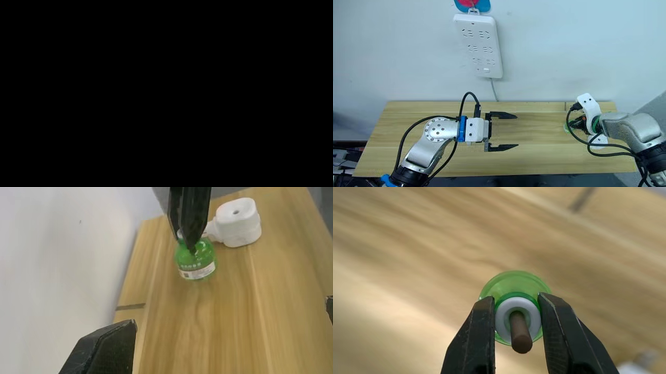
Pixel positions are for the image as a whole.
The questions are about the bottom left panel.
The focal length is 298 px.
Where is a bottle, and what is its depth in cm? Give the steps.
Pixel: (196, 261)
Endpoints: (174, 258), (214, 258)
Apparent size = 214 − 174 = 40 px
Real size ≈ 5.0 cm
Distance from the camera = focal length × real size / apparent size = 298 × 5.0 / 40 = 37.2 cm
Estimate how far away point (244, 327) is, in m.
0.328
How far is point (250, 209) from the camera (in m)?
0.392
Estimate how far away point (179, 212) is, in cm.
31.1
